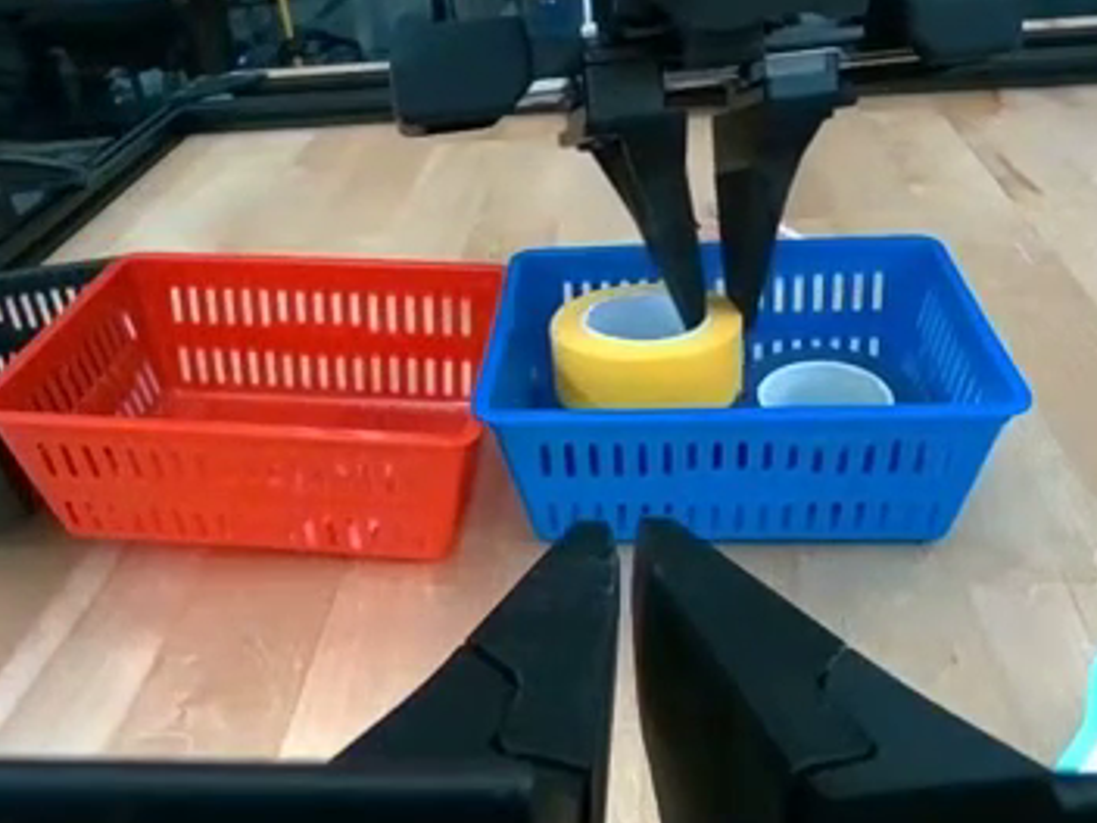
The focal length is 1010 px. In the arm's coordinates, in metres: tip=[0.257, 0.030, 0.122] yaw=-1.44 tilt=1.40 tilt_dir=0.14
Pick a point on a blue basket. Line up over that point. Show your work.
Blue basket: pixel (758, 472)
Where the gripper would land: below the picture
Offset right in the picture: about 0.051 m
Offset up in the picture: about 0.157 m
Picture right, in the arm's axes = (cos(yaw), sin(yaw)) = (cos(-1.44), sin(-1.44)) = (0.130, -0.991)
Picture up, in the arm's axes = (-sin(yaw), cos(yaw)) = (0.991, 0.130)
Move = offset right * picture right + offset up * picture up = 0.051 * (0.130, -0.991) + 0.157 * (0.991, 0.130) = (0.162, -0.030) m
Goal = tip + move = (0.257, 0.030) + (0.162, -0.030) = (0.419, 0.000) m
Distance to move = sqrt(0.162^2 + (-0.030)^2) = 0.165 m
Lined up before the move (within 0.02 m)? 0.165 >= 0.02, so no
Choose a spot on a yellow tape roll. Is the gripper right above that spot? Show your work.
Yellow tape roll: pixel (634, 363)
Where the gripper would land: below the picture
Offset right in the picture: about 0.019 m
Offset up in the picture: about 0.199 m
Picture right, in the arm's axes = (cos(yaw), sin(yaw)) = (cos(-1.44), sin(-1.44)) = (0.130, -0.991)
Picture up, in the arm's axes = (-sin(yaw), cos(yaw)) = (0.991, 0.130)
Move = offset right * picture right + offset up * picture up = 0.019 * (0.130, -0.991) + 0.199 * (0.991, 0.130) = (0.200, 0.007) m
Goal = tip + move = (0.257, 0.030) + (0.200, 0.007) = (0.457, 0.037) m
Distance to move = sqrt(0.200^2 + 0.007^2) = 0.200 m
Lined up (within 0.02 m)? 0.200 >= 0.02, so no
